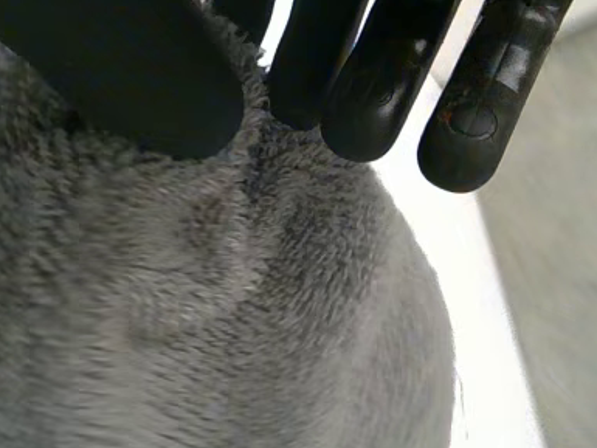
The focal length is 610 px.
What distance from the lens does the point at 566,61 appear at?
824 millimetres

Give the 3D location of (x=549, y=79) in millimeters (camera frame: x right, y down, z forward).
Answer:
(339, -196, 826)

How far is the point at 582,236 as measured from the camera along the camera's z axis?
0.72 meters

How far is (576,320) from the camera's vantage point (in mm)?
687

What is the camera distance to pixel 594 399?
0.65 m

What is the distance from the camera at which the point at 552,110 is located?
80.6cm

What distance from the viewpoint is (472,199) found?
0.79 meters

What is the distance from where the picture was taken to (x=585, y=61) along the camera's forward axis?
807 millimetres

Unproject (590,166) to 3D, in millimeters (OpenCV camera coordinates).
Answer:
(351, -70, 746)

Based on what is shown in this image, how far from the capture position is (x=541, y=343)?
69.8 centimetres

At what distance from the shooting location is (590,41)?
0.81 metres
